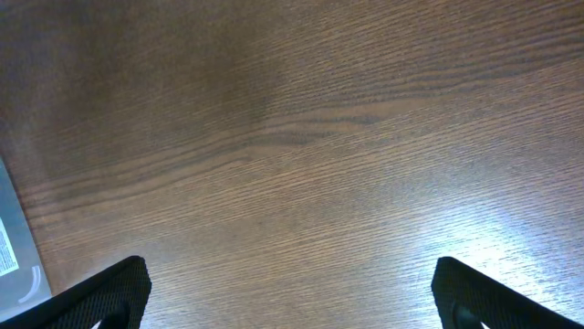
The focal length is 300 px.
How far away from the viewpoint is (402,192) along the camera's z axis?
0.716 feet

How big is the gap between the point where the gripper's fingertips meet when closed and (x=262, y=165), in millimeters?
140

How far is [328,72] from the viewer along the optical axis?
0.710 ft

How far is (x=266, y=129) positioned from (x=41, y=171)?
202 mm

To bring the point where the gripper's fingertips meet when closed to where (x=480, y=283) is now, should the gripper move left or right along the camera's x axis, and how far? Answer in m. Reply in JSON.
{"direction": "right", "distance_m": 0.048}

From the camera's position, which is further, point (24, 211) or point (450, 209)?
point (24, 211)

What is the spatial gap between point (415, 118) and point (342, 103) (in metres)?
0.053

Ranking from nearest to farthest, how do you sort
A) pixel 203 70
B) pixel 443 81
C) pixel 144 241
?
pixel 443 81 → pixel 203 70 → pixel 144 241

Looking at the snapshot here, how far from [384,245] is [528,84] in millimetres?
150

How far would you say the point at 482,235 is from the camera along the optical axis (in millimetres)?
214

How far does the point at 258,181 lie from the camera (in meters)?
0.231

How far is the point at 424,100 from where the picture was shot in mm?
210

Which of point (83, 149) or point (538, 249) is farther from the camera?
point (83, 149)

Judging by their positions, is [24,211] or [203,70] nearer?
[203,70]

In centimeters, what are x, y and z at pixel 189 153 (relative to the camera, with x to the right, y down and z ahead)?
(-8.0, -0.8, 23.6)

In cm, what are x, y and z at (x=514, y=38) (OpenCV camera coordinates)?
(15.3, -8.4, 19.9)

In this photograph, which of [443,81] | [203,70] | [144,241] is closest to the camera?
[443,81]

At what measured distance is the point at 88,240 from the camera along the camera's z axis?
0.255m

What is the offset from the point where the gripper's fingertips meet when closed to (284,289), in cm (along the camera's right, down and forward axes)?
(-0.4, 6.6, 14.2)

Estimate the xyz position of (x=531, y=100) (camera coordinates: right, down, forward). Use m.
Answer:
(0.166, -0.043, 0.201)

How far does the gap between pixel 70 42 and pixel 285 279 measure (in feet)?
0.850

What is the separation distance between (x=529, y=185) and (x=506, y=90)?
69mm

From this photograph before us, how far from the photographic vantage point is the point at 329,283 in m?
0.232

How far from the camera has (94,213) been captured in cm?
25.2

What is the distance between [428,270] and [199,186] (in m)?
0.188

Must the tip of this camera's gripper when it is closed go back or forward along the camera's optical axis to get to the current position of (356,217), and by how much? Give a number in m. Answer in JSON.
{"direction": "forward", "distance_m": 0.130}

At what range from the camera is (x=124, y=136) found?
0.241 meters
